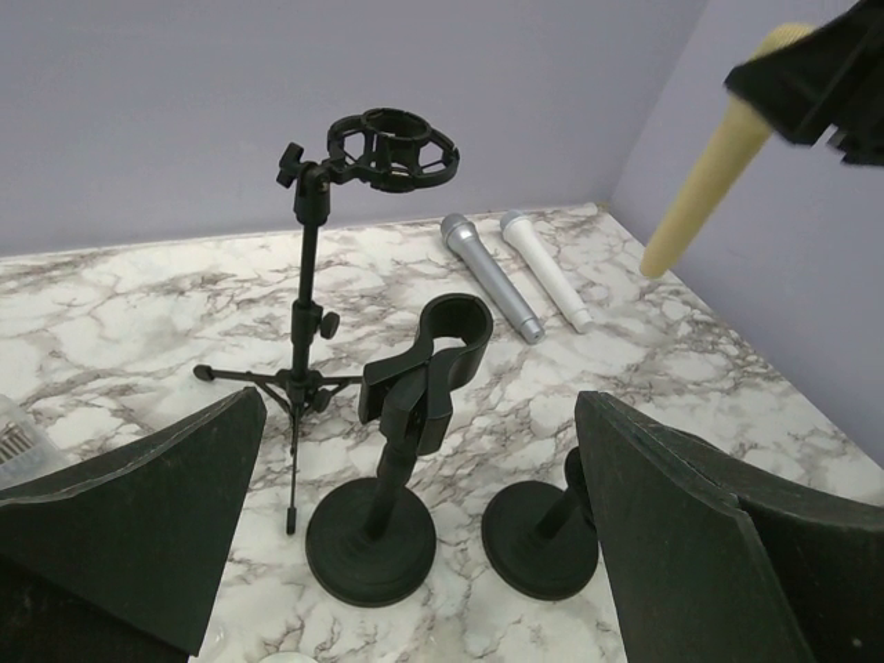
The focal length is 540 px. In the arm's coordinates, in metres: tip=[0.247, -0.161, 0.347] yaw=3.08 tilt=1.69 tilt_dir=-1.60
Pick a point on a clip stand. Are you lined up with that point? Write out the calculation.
Clip stand: at (415, 391)
Spot straight below the gripper: below the picture
Gap right in the picture ≈ 0.014 m
Gap up in the picture ≈ 0.094 m
Picture right, in the arm's axes = (cos(yaw), sin(yaw)) = (cos(3.08), sin(3.08)) = (-0.998, 0.062)
Picture up, in the arm's axes = (-sin(yaw), cos(yaw)) = (-0.062, -0.998)
Move = gap right * picture right + gap up * picture up = 0.014 * (-0.998, 0.062) + 0.094 * (-0.062, -0.998) = (-0.020, -0.093) m
Target = tip + move = (0.247, -0.161) + (-0.020, -0.093) = (0.227, -0.254) m
Distance to move = sqrt((-0.020)^2 + (-0.093)^2) = 0.095 m
Lined up (within 0.02 m)? 0.095 >= 0.02, so no
